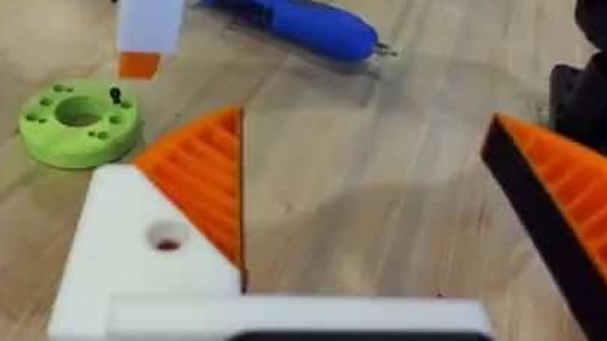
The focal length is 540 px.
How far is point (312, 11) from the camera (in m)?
0.526
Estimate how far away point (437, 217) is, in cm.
38.4
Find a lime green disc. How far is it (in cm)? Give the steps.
Location: (80, 123)
Edge pixels: (20, 123), (140, 123)
Size in pixels = 140 - 20 = 120 px
True size ≈ 8.6 cm
Depth = focal length * true size / size in pixels = 540 * 8.6 / 120 = 38.7 cm
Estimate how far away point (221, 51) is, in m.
0.533
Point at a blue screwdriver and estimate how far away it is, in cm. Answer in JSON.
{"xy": [318, 25], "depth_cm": 51.9}
